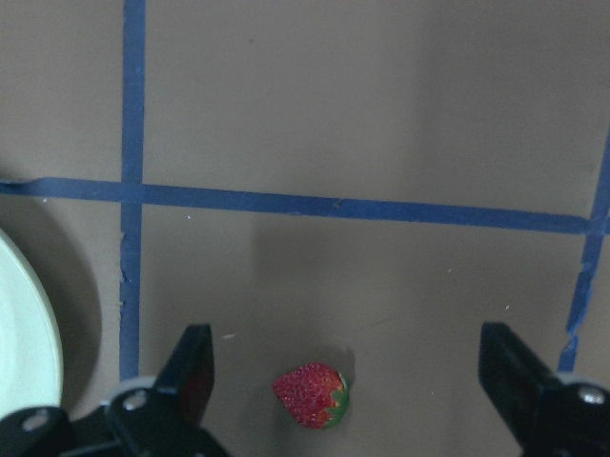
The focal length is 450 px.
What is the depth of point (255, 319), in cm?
23.2
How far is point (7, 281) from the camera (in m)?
0.20
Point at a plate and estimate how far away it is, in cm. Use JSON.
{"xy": [30, 343], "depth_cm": 21.1}
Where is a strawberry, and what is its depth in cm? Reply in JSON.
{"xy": [312, 390], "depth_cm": 23.1}
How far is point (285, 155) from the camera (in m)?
0.21
